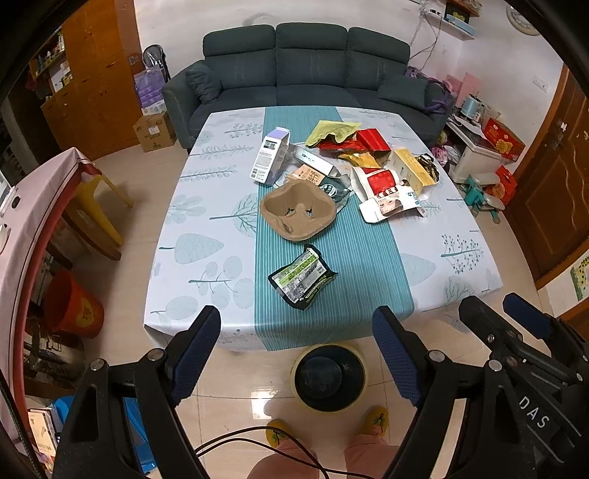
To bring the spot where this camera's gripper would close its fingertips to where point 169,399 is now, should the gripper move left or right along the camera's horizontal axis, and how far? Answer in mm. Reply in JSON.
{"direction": "left", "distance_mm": 42}

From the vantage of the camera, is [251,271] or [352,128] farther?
[352,128]

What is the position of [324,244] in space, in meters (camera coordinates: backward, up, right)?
(-0.351, 0.008, 0.048)

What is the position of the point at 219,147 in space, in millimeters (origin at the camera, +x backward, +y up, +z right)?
(-496, 249, -183)

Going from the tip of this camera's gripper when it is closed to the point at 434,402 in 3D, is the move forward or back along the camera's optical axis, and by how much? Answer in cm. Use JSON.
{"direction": "back", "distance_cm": 8.1}

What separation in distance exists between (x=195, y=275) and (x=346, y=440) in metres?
0.881

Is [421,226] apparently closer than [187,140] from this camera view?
Yes

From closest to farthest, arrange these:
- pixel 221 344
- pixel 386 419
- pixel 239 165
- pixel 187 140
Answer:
pixel 221 344 → pixel 239 165 → pixel 386 419 → pixel 187 140

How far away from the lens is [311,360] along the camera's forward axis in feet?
2.723

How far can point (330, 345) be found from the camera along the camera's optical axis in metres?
0.664

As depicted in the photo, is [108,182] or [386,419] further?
[108,182]

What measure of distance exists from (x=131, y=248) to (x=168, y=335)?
112.7 cm

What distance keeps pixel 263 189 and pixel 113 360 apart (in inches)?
44.74

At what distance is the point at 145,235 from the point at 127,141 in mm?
1400

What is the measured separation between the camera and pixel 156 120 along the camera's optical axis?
1.409 meters

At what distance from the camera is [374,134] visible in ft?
1.474

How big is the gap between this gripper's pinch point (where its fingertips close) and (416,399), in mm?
86

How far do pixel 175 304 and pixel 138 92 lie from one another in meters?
2.116

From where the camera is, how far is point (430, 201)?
413 mm

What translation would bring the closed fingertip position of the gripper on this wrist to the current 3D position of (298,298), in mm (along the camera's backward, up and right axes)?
(-169, -31, 6)

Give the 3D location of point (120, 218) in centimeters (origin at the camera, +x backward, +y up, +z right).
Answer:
(-122.8, 21.6, -119.7)

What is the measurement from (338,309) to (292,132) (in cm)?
45.3

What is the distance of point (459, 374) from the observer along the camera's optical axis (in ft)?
0.198

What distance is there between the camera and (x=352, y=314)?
0.291 m

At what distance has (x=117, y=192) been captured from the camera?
113.1 centimetres

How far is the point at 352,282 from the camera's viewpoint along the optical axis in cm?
31.6

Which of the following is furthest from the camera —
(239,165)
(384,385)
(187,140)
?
(187,140)
